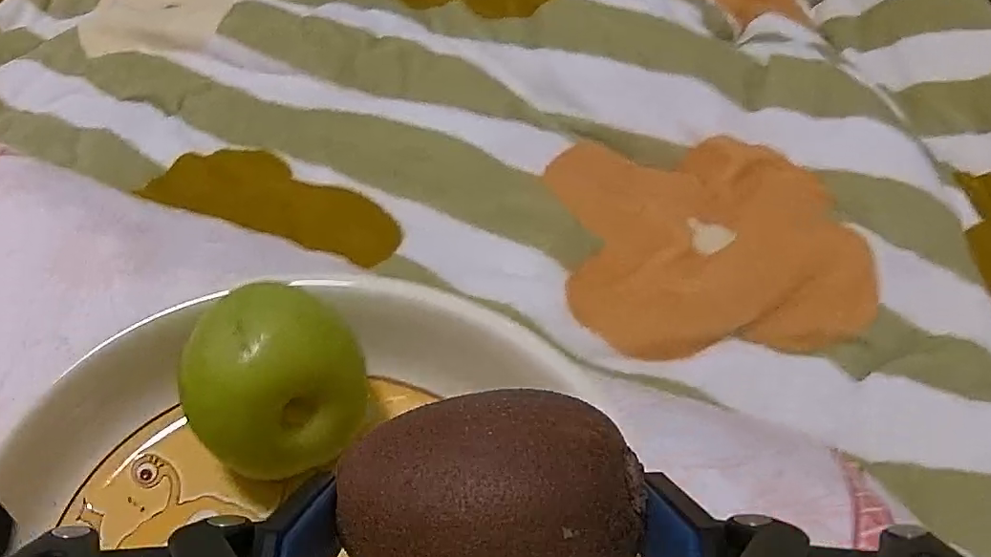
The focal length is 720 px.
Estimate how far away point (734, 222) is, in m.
0.535
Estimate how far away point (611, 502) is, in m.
0.121
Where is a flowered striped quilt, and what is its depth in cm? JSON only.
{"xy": [778, 184], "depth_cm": 55.7}
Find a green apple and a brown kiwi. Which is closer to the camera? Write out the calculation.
Green apple: at (273, 370), depth ≈ 17.4 cm
Brown kiwi: at (502, 503), depth ≈ 11.6 cm
Depths: 11.6 < 17.4
Closer to the camera: brown kiwi
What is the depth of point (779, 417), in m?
0.444
